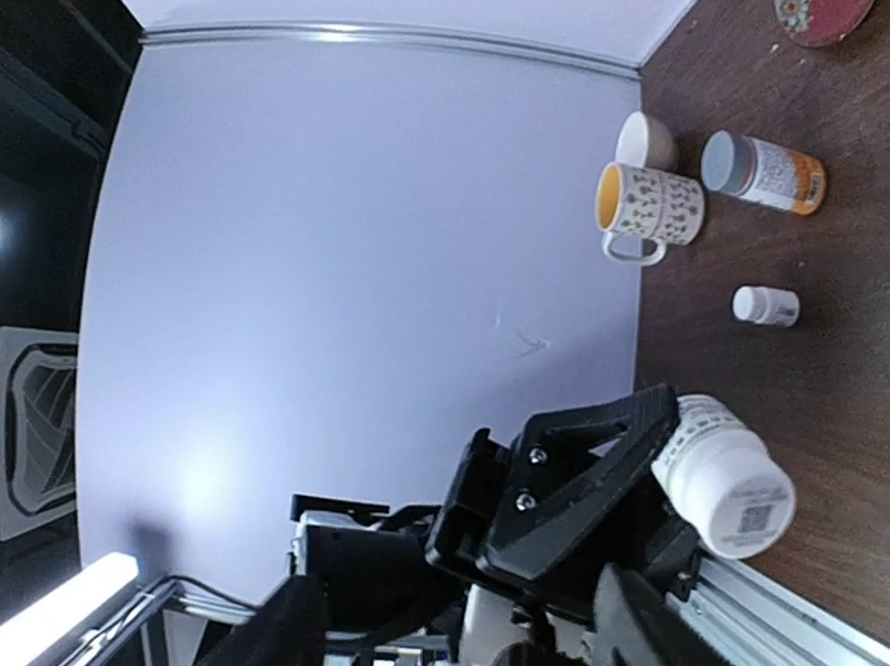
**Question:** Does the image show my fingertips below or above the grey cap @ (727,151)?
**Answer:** Below

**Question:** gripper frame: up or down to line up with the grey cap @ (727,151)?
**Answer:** Up

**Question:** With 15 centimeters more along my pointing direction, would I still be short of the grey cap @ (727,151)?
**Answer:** Yes

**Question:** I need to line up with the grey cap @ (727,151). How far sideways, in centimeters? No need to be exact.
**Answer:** 21 centimeters right

